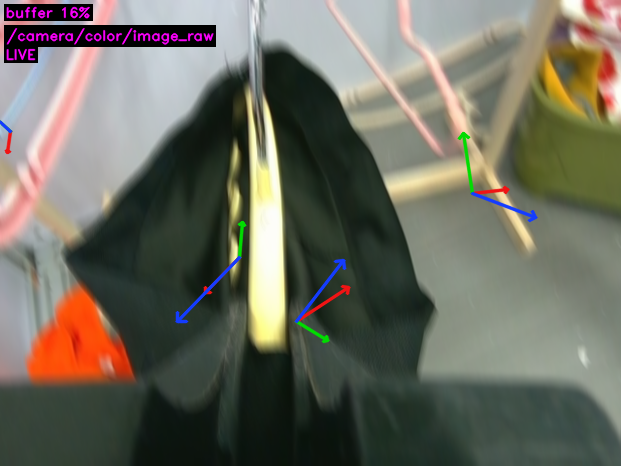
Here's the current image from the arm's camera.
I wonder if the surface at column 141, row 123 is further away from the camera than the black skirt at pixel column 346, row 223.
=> Yes
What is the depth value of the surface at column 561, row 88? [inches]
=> Around 19.4 in
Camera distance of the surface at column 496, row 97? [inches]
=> Around 28.8 in
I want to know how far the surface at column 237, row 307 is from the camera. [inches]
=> Around 4.9 in
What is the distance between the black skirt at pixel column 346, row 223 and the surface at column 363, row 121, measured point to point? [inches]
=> Around 21.3 in
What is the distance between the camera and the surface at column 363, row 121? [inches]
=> Around 29.1 in
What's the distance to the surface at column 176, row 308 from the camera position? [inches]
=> Around 6.6 in
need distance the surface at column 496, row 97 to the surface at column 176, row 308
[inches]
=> Around 28.4 in
